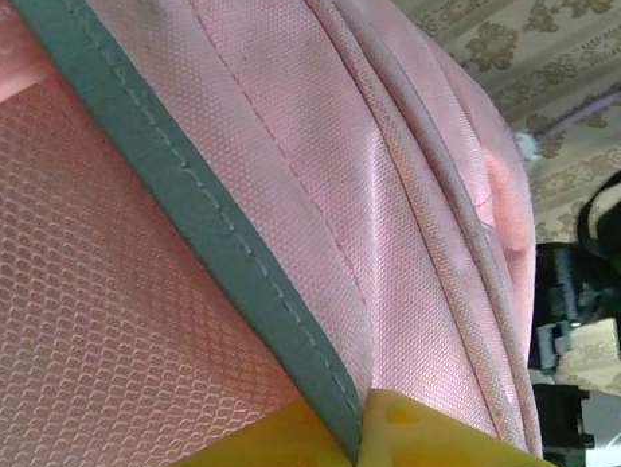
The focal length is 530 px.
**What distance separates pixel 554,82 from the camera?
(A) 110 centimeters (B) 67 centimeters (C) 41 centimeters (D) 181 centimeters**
B

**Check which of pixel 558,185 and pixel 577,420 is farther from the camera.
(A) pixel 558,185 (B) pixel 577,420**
A

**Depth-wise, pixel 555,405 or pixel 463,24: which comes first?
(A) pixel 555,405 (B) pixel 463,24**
A

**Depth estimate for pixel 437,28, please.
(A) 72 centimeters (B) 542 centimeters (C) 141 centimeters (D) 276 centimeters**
A

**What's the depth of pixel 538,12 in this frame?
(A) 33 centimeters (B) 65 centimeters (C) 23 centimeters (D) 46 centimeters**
B

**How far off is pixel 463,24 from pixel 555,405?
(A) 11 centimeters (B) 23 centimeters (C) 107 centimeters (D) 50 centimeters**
D

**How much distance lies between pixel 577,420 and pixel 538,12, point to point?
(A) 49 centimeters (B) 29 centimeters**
A

